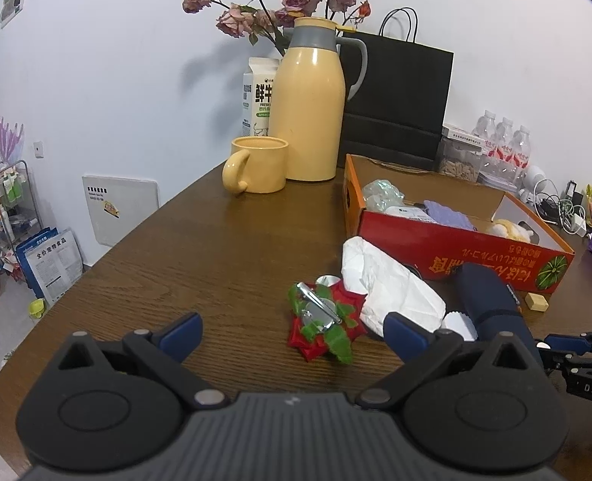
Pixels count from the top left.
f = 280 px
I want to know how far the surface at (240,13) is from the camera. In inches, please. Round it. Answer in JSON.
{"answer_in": 16}

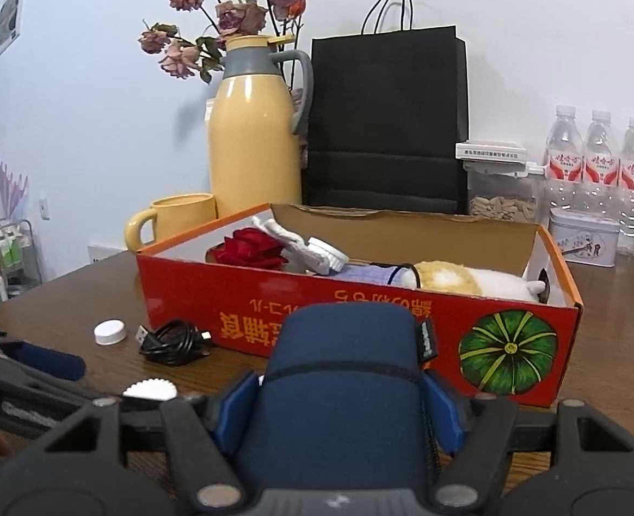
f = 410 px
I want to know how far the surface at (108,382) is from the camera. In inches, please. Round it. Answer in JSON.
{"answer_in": 10}

